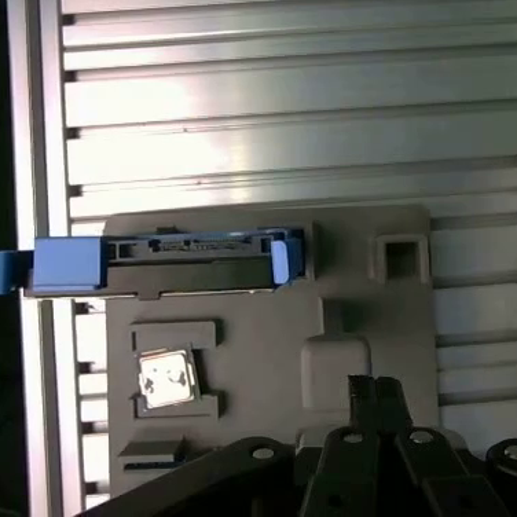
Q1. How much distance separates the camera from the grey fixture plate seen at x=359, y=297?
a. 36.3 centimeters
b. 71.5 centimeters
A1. a

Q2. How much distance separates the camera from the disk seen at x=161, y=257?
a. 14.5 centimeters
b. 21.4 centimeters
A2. b

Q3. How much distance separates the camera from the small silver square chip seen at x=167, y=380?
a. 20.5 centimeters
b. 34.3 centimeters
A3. b

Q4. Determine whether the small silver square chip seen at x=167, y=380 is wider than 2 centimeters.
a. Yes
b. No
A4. a

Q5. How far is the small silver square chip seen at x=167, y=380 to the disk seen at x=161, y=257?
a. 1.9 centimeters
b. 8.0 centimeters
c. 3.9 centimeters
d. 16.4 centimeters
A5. d

